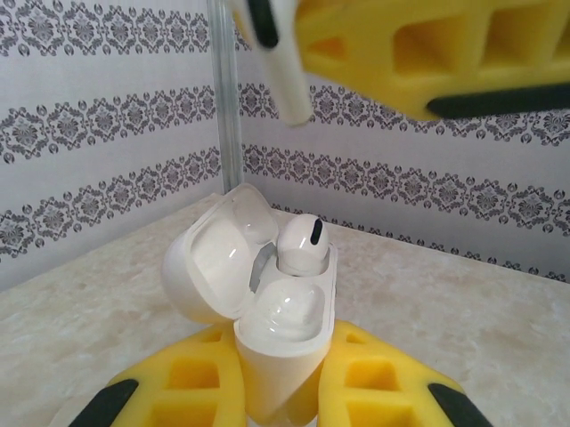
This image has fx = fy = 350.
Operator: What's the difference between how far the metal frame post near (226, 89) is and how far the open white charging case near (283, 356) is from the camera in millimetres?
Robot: Roughly 692 mm farther from the camera.
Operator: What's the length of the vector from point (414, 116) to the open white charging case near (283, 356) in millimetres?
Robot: Roughly 51 mm.
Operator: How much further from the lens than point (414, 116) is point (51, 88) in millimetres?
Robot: 438 mm behind.
